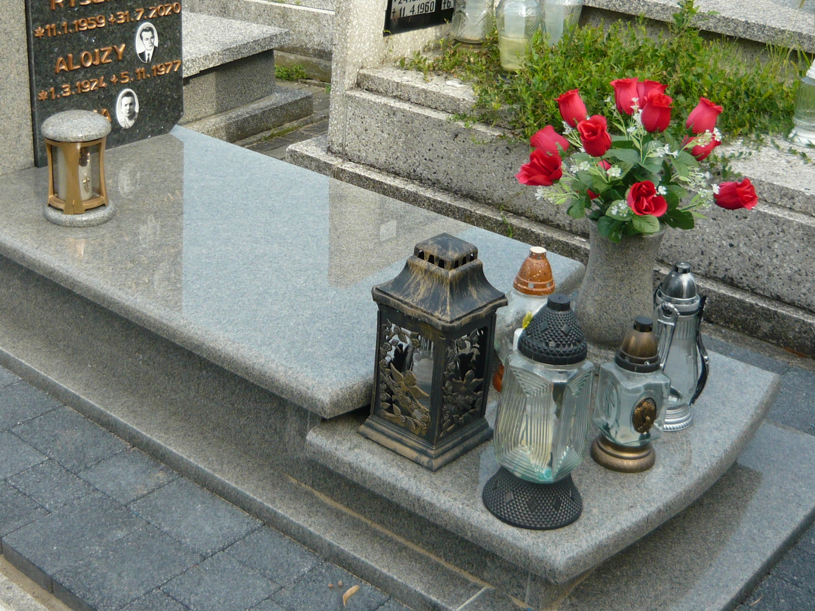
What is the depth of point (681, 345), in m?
2.298
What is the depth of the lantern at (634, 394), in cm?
218.2
